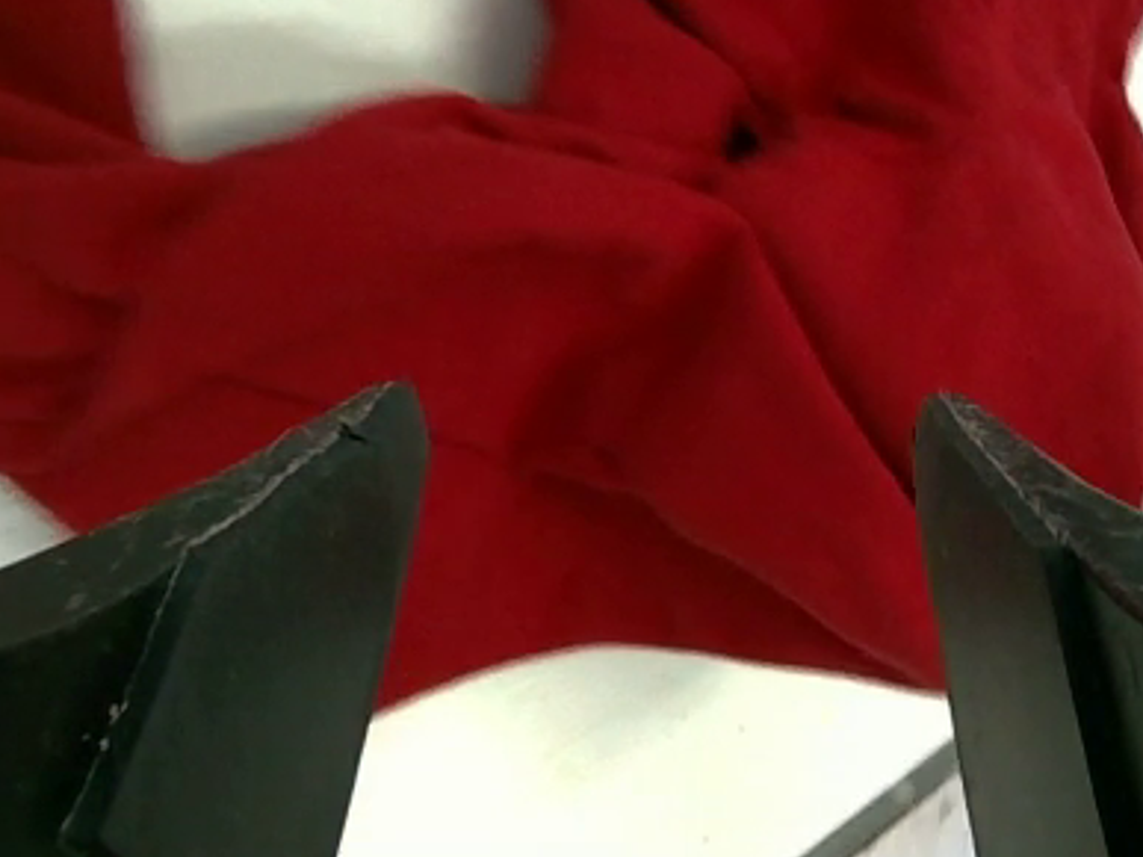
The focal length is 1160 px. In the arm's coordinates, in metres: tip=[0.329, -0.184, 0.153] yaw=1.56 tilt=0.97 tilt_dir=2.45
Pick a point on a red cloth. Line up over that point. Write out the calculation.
Red cloth: at (822, 172)
Where the gripper would land: (382, 317)
Error right in the image ≈ 0.103 m
Error up in the image ≈ 0.019 m
Image right, in the arm's axes = (cos(yaw), sin(yaw)) = (cos(1.56), sin(1.56)) = (0.011, 1.000)
Image up, in the arm's axes = (-sin(yaw), cos(yaw)) = (-1.000, 0.011)
Move = error right * image right + error up * image up = 0.103 * (0.011, 1.000) + 0.019 * (-1.000, 0.011) = (-0.018, 0.103) m
New position = tip + move = (0.329, -0.184) + (-0.018, 0.103) = (0.311, -0.081) m
Distance to move = sqrt((-0.018)^2 + 0.103^2) = 0.105 m
Lined up before moving (within 0.02 m)? 0.105 >= 0.02, so no
